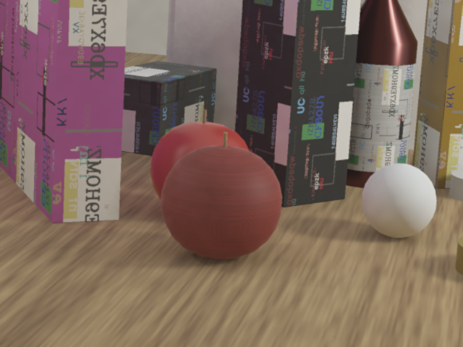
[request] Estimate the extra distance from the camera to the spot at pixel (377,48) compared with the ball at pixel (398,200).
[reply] roughly 15.4 cm
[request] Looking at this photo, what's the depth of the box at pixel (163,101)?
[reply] roughly 119.1 cm
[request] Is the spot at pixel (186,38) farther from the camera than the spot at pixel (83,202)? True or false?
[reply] true
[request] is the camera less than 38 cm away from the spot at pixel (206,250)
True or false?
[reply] false
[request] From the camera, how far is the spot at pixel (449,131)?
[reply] roughly 112.8 cm
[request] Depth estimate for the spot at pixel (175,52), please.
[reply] roughly 130.6 cm
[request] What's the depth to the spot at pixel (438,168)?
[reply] roughly 113.6 cm
